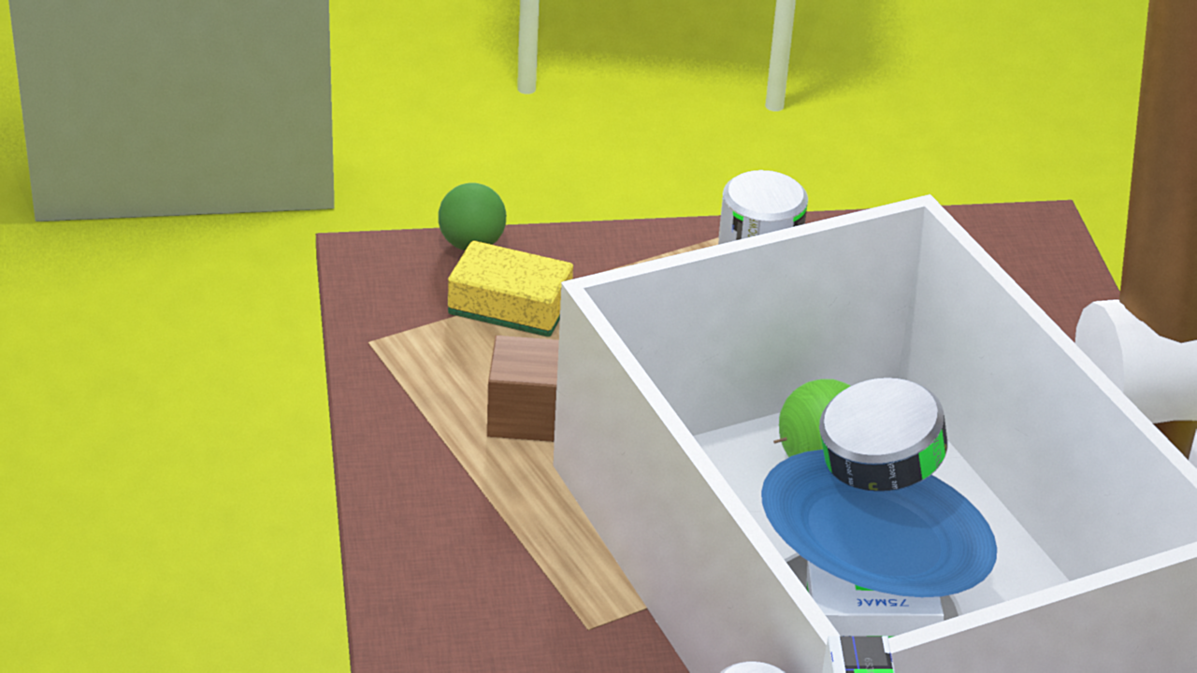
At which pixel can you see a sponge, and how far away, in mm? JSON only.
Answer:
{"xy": [508, 288], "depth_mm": 1870}

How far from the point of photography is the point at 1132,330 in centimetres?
166.4

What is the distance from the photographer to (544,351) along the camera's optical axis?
5.830ft

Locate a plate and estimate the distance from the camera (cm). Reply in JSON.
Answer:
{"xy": [880, 530], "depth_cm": 159.9}

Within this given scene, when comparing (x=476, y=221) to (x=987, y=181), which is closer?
(x=476, y=221)

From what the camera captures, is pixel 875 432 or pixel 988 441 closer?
pixel 875 432

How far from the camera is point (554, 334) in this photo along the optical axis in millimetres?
1885

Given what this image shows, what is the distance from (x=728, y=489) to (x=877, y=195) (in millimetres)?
2005

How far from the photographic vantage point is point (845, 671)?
4.359 ft

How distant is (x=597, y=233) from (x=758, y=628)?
1.957 feet

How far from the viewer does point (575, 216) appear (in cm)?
337.2

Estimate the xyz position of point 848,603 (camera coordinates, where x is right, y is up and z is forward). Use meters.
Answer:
(0.163, -0.174, 1.543)

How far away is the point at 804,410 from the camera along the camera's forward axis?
5.647ft

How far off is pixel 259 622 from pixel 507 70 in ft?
4.06

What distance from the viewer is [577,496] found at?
1727 mm

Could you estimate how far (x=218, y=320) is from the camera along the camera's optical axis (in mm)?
3146

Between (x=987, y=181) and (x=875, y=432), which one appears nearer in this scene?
(x=875, y=432)

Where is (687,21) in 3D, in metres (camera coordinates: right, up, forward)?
(0.143, 0.506, 3.813)

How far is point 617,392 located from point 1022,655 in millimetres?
332
